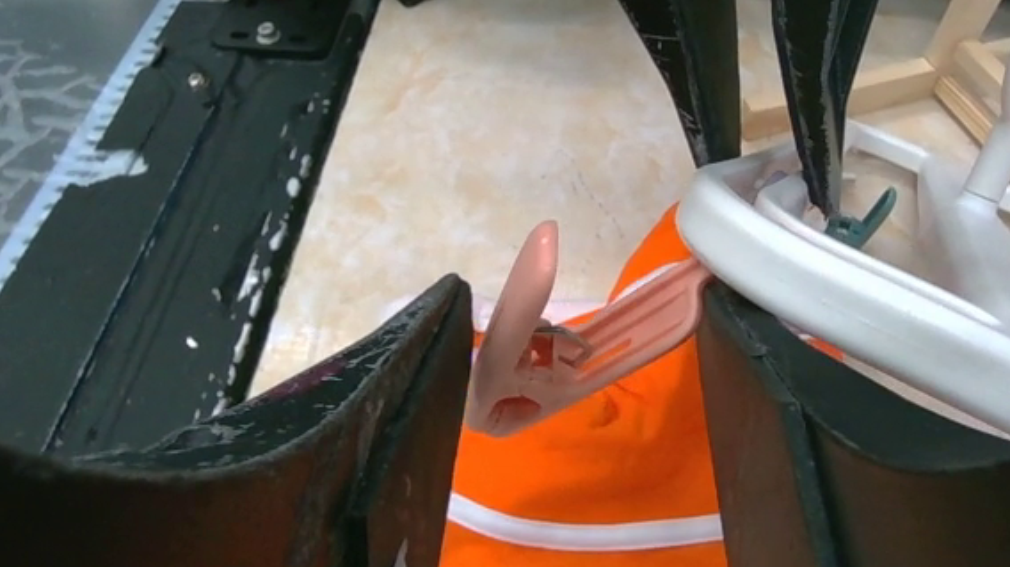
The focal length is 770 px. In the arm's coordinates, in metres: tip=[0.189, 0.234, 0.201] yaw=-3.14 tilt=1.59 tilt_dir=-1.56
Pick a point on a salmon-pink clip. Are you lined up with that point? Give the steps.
Salmon-pink clip: pixel (543, 367)
Where the gripper would land if lowered straight down: (551, 562)
Error right in the picture ≈ -0.008 m
Error up in the picture ≈ -0.012 m (as if seen from straight overhead; perspective puts the point's pixel above the landing spot)
Picture right, in the arm's axes = (cos(yaw), sin(yaw)) = (cos(-3.14), sin(-3.14)) = (-1.000, -0.002)
Picture up, in the arm's axes = (-sin(yaw), cos(yaw)) = (0.002, -1.000)
Move = error right × picture right + error up × picture up = -0.008 × (-1.000, -0.002) + (-0.012) × (0.002, -1.000) = (0.008, 0.012) m
Goal = tip + move = (0.189, 0.234) + (0.008, 0.012) = (0.197, 0.246) m
Distance to move = √(0.008² + 0.012²) = 0.014 m
Lined up (within 0.02 m)? 0.014 < 0.02, so yes
